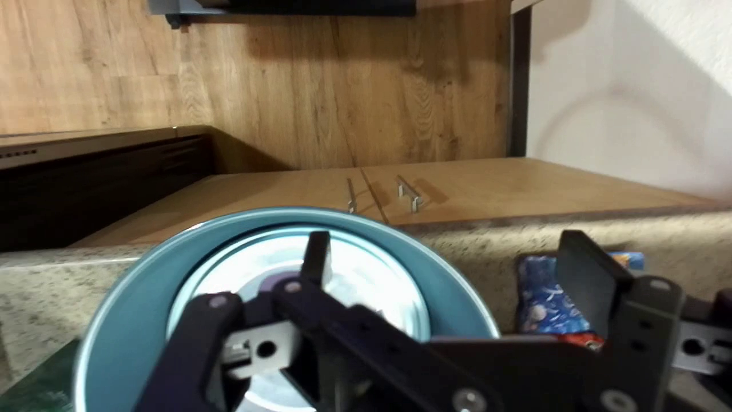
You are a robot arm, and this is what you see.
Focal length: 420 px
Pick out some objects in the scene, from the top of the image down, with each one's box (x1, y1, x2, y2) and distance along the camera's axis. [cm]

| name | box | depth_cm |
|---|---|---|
| wooden cabinet | [363, 158, 711, 225] | 71.0 |
| wooden cabinet | [74, 168, 383, 247] | 77.5 |
| teal bowl | [73, 208, 499, 412] | 29.9 |
| blue snack packet | [516, 252, 645, 335] | 42.2 |

